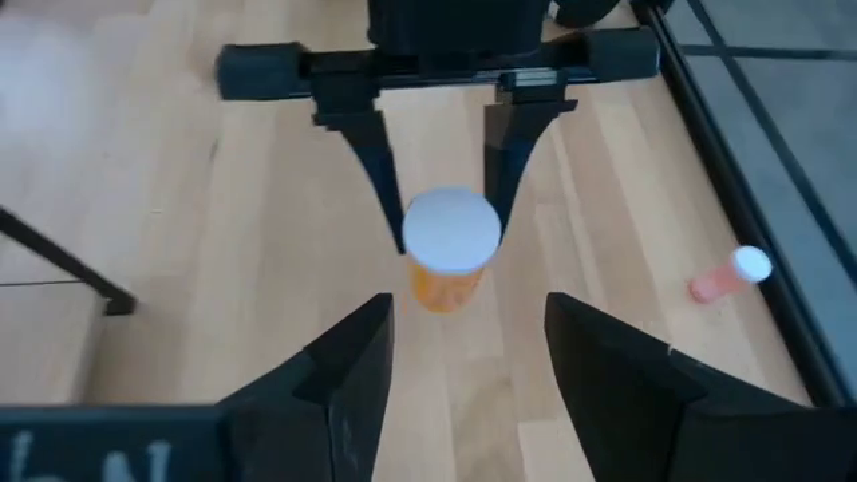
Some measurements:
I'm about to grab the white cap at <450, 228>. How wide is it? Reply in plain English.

To fit around the white cap at <450, 228>, the fingers should spread 1.8 inches.

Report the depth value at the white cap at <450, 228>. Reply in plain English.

Judging by eye, the white cap at <450, 228> is 7.8 inches from the camera.

